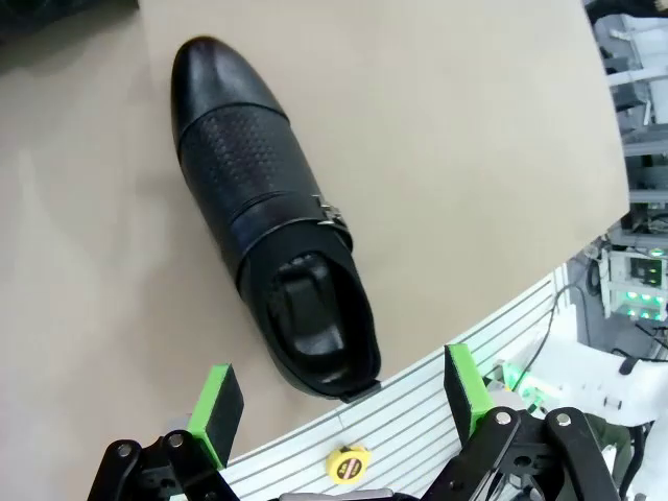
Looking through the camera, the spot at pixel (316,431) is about 48 centimeters away.
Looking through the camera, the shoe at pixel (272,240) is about 20 centimeters away.
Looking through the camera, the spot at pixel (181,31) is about 24 centimeters away.
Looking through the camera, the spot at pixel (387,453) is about 54 centimeters away.
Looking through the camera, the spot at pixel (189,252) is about 27 centimeters away.
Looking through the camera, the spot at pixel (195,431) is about 10 centimeters away.
